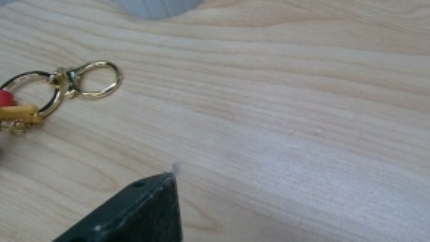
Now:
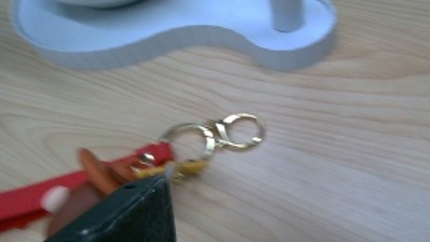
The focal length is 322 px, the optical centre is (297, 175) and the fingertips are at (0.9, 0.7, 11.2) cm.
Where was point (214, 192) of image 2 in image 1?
[57, 142]
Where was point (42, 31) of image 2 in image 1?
out of view
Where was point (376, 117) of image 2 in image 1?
[240, 63]
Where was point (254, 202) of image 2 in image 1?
[100, 151]
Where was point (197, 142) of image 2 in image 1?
[45, 91]
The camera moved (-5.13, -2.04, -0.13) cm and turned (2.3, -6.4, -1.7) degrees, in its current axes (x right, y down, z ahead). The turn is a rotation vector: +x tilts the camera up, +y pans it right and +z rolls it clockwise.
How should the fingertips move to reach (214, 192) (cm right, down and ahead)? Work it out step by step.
Match in image 1: (57, 142)
Lens distortion: small
Without the rotation = (57, 142) rotated by (-2.3, 6.4, 1.7) degrees = (110, 151)
Disparity in x = 110 - 214 = -104 px
Pixels from centre = 110 - 297 = -187 px
Depth = (focal length * move right - pixels from centre * move ahead) / disparity = (322 * (-5.13) - (-187) * (-0.13)) / (-104) = (-1651.86 - 24.31) / (-104) = -1676.17 / (-104) = 16.1 cm
Right of the camera = (x - centre x) * depth / focal length = (214 - 297) * 16.1 / 322 = -4.2 cm
Down from the camera = (y - centre y) * depth / focal length = (192 - 175) * 16.1 / 322 = 0.9 cm
From the fingertips = (right, down, depth) - fingertips = (-4.2, 0.9, 16.1) - (0.9, 0.7, 11.2) = (-5.1, 0.2, 4.9) cm
Between the fingers? no
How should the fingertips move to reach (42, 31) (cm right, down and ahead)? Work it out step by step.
Match in image 1: out of view, so can't triangulate
Depth by eye ~ 22.0 cm
Right of the camera ~ -17.6 cm
Down from the camera ~ -9.9 cm
From the fingertips = (right, down, depth) - fingertips = (-17.6, -9.9, 22.0) - (0.9, 0.7, 11.2) = (-18.5, -10.6, 10.8) cm
Between the fingers? no
